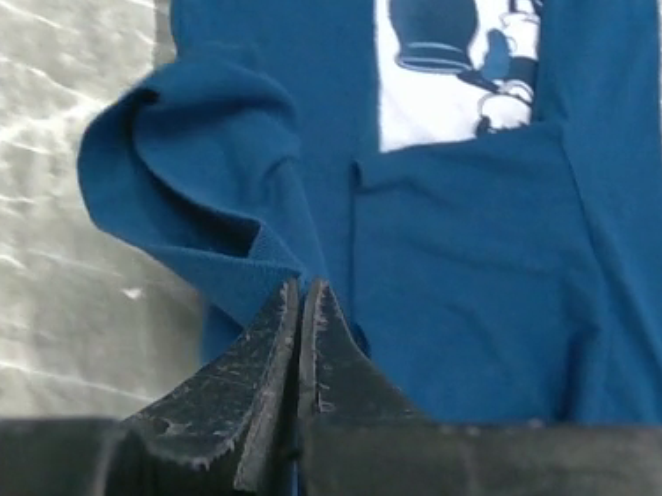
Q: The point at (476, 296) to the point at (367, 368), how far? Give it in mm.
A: 293 mm
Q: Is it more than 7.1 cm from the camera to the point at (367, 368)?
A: Yes
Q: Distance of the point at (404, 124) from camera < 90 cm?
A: Yes
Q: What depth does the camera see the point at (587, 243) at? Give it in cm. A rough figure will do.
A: 40 cm
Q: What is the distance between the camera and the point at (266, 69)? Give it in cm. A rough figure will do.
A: 34 cm
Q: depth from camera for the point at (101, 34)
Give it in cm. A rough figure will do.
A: 32 cm
